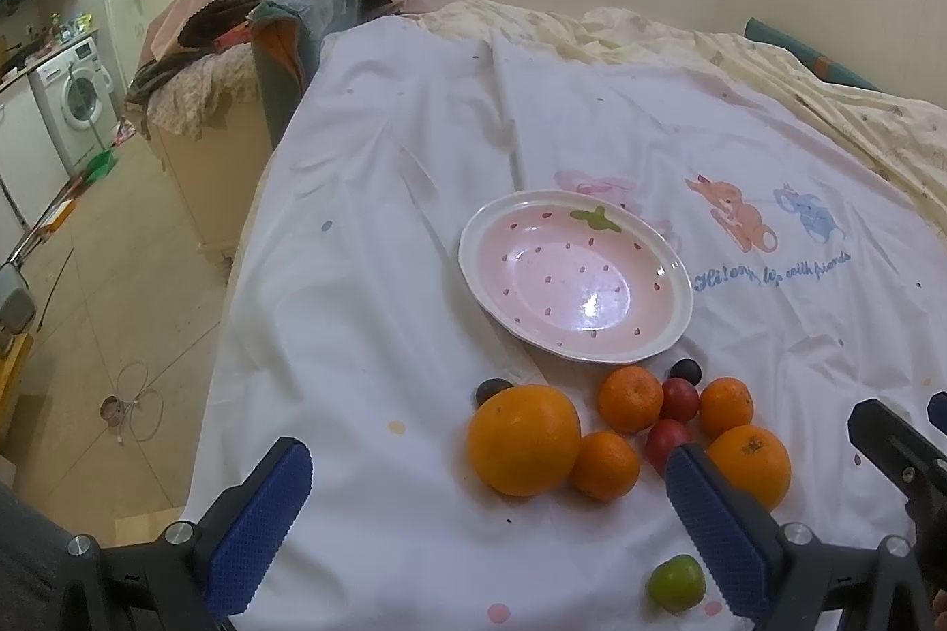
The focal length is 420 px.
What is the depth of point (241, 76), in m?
0.54
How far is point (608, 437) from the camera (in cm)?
22.8
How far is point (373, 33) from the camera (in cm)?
55.5
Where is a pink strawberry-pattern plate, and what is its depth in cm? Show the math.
Position in the image: (678, 268)
Opposite edges: (458, 242), (691, 313)
Apparent size = √((691 - 458)² + (313 - 242)²) = 244 px
True size ≈ 19.7 cm
Distance from the camera = focal length · true size / apparent size = 420 · 19.7 / 244 = 33.9 cm
